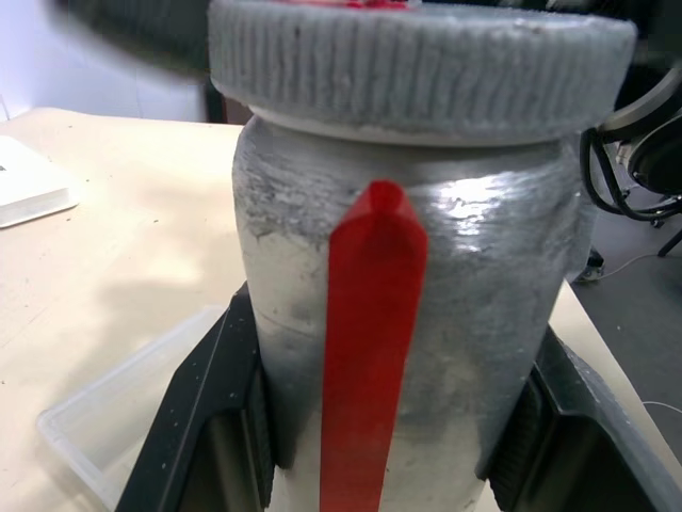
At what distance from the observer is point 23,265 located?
0.328 m

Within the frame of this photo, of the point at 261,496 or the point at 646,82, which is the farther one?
the point at 646,82

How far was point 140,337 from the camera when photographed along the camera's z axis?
0.873 ft

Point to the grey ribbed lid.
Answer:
(427, 63)

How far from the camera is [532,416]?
2.38 inches

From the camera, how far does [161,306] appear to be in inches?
11.54

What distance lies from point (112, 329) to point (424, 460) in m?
0.267

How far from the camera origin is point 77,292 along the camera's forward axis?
303 millimetres

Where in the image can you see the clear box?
[127,417]

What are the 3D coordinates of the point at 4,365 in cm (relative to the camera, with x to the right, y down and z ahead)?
(-19.8, 6.3, 24.4)

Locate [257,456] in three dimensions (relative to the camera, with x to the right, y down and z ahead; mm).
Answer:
(-13, 30, 63)

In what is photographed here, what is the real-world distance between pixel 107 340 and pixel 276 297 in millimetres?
255

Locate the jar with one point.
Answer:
(405, 319)

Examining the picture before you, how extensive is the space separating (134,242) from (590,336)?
359 millimetres

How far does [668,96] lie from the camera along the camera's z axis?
212 mm

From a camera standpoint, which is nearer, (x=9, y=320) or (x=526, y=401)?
(x=526, y=401)

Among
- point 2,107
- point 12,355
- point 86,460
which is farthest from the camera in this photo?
point 2,107

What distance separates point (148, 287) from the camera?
0.310 meters

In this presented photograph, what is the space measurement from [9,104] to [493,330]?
2.605 feet

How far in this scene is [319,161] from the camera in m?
0.054
